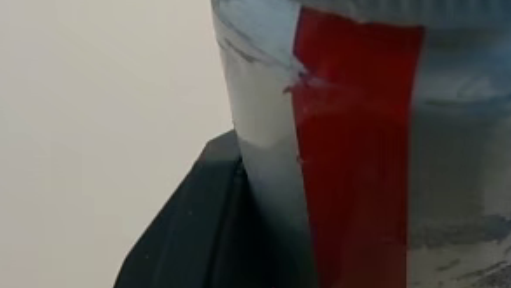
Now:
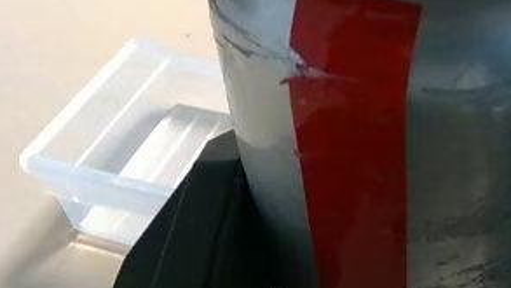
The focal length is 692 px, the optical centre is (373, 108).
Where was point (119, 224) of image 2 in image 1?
hidden
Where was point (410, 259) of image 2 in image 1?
moved
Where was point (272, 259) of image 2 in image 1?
on the gripper
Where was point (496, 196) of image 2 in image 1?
moved
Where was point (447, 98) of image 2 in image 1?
moved
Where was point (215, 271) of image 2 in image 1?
on the gripper
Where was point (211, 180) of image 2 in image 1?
on the gripper
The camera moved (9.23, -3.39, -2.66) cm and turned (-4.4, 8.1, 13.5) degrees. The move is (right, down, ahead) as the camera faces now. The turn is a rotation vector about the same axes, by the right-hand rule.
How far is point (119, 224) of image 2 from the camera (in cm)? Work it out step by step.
Same point in image 1: hidden, so can't triangulate
Estimated depth ≈ 28.4 cm
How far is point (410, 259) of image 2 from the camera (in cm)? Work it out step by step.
Same point in image 1: it moved, so can't triangulate
Estimated depth ≈ 9.3 cm
